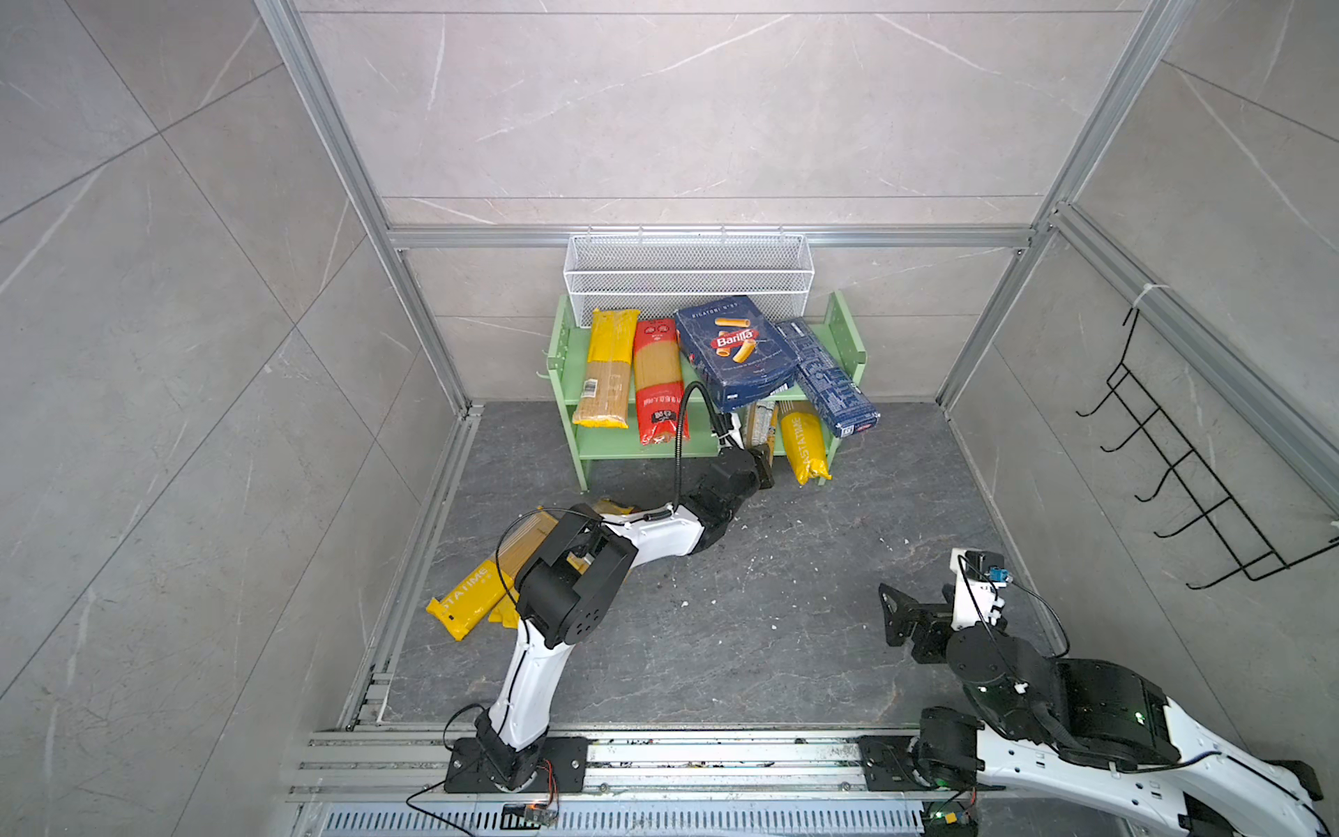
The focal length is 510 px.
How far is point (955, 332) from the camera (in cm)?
111.0
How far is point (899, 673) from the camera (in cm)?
84.0
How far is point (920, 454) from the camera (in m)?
1.134
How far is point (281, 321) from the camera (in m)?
0.717
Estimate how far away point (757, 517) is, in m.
1.025
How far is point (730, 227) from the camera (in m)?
0.927
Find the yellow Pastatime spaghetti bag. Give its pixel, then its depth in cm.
(803, 436), 94.2 cm
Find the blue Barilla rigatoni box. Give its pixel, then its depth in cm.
(745, 356), 83.4 cm
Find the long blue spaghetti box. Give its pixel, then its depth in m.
(847, 412), 0.782 m
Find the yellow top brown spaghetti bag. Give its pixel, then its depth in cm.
(607, 388), 82.6 cm
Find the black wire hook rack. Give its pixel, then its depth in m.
(1218, 508), 0.638 m
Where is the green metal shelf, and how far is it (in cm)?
(849, 348), 82.3 cm
